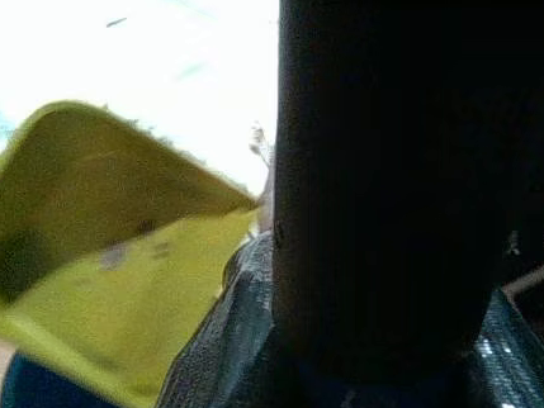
Please give distance of the surface at (83, 271) from the surface at (431, 392).
Answer:
56.9 cm
Distance from the surface at (5, 188) to the surface at (355, 376)?
Answer:
50.2 cm
Measure the straight-line distance from the surface at (236, 321) to the surface at (282, 364).
Answer:
0.8 cm
What's the camera's distance to the surface at (211, 363)?
Answer:
6.1 cm
which is nearer, the surface at (5, 188) or the surface at (282, 364)
Answer:
the surface at (282, 364)
